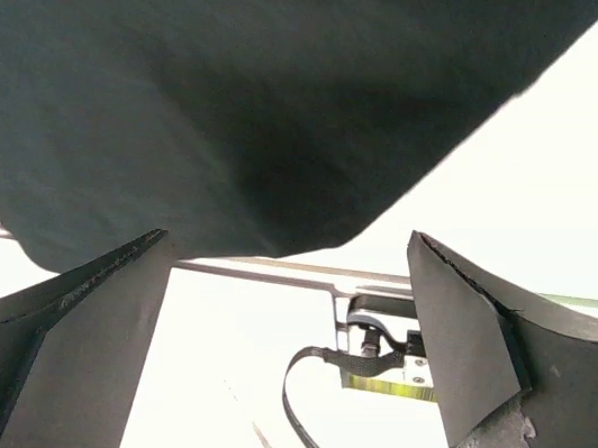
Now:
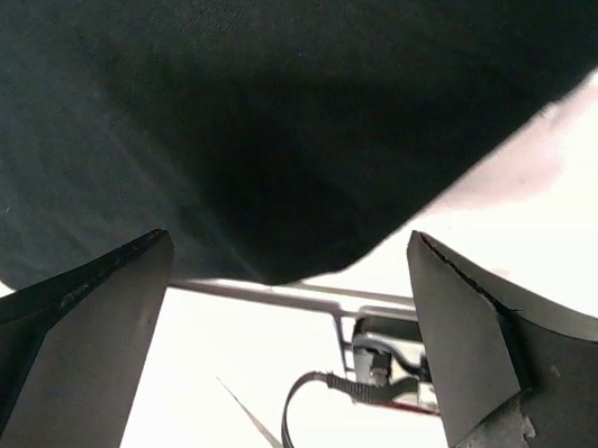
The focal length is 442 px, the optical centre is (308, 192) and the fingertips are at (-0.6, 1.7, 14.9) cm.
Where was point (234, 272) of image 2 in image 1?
[248, 245]
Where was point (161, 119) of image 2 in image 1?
[199, 109]
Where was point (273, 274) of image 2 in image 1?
[283, 246]
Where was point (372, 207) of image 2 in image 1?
[370, 188]
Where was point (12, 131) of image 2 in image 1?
[67, 119]
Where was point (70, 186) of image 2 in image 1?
[110, 168]
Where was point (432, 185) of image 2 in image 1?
[418, 169]
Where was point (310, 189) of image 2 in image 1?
[317, 172]
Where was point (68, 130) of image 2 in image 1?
[117, 118]
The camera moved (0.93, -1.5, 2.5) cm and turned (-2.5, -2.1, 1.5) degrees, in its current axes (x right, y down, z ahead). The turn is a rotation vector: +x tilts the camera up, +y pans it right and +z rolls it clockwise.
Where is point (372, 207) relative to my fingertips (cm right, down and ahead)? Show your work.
Match in image 1: (370, 188)
Lens distortion: small
Corrected for the turn = (370, 188) rotated by (2.5, 2.1, -1.5) degrees = (386, 167)
Disparity in y = 167 - 207 = -40 px
Pixels from centre = 167 - 192 = -25 px
Depth = (focal length * move down - pixels from centre * move ahead) / disparity = (442 * (-1.5) - (-25) * 2.5) / (-40) = (-663 - (-62.5)) / (-40) = -600.5 / (-40) = 15.0 cm
Right of the camera = (x - centre x) * depth / focal length = (372 - 308) * 15.0 / 442 = 2.2 cm
Down from the camera = (y - centre y) * depth / focal length = (207 - 192) * 15.0 / 442 = 0.5 cm
Offset = (right, down, depth) - fingertips = (2.2, 0.5, 15.0) - (-0.6, 1.7, 14.9) = (2.8, -1.2, 0.1) cm
Between the fingers? maybe
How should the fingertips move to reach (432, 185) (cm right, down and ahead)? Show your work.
Match in image 1: (418, 169)
Lens distortion: small
Corrected for the turn = (418, 169) rotated by (2.5, 2.1, -1.5) degrees = (435, 146)
Disparity in y = 146 - 185 = -39 px
Pixels from centre = 146 - 192 = -46 px
Depth = (focal length * move down - pixels from centre * move ahead) / disparity = (442 * (-1.5) - (-46) * 2.5) / (-39) = (-663 - (-115)) / (-39) = -548 / (-39) = 14.1 cm
Right of the camera = (x - centre x) * depth / focal length = (432 - 308) * 14.1 / 442 = 4.0 cm
Down from the camera = (y - centre y) * depth / focal length = (185 - 192) * 14.1 / 442 = -0.2 cm
Offset = (right, down, depth) - fingertips = (4.0, -0.2, 14.1) - (-0.6, 1.7, 14.9) = (4.6, -1.9, -0.8) cm
Between the fingers? no
